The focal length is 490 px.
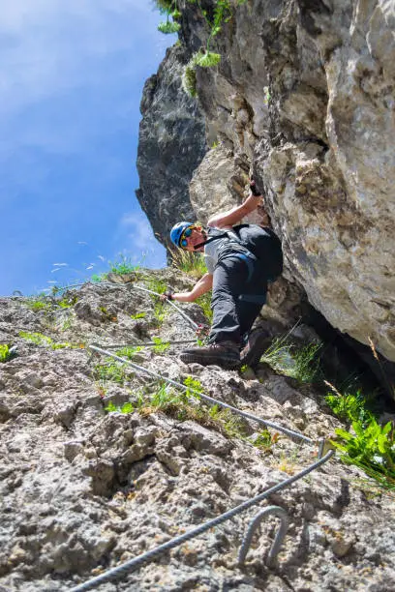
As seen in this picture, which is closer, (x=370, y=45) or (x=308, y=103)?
(x=370, y=45)

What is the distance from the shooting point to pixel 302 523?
8.96ft

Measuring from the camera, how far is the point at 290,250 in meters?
5.12

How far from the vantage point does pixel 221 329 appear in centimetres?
498

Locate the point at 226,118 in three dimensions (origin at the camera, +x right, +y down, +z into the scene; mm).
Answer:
(475, -2956, 8117)

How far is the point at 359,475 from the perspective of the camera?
3.39 m

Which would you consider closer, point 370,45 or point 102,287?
point 370,45

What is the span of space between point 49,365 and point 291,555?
8.48 feet

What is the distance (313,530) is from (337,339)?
4.16m

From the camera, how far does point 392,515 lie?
2.96 metres

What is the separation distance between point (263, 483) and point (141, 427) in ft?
2.82

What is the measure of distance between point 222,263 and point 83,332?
1888 millimetres

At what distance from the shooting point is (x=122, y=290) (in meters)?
7.15

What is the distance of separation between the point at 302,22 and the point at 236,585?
3851 mm

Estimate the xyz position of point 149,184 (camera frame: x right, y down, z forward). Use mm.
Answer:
(-1338, -3123, 13625)

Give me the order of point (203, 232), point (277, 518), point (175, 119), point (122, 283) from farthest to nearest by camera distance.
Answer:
point (175, 119) → point (122, 283) → point (203, 232) → point (277, 518)

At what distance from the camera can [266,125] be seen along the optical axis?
5.80 metres

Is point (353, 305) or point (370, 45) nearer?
point (370, 45)

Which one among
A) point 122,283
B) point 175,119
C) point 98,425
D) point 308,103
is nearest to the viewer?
point 98,425

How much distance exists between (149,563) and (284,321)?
16.2 feet

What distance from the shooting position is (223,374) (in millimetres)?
4605

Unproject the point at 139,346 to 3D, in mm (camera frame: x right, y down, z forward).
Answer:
(-648, 572, 5488)

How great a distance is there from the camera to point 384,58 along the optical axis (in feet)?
10.2
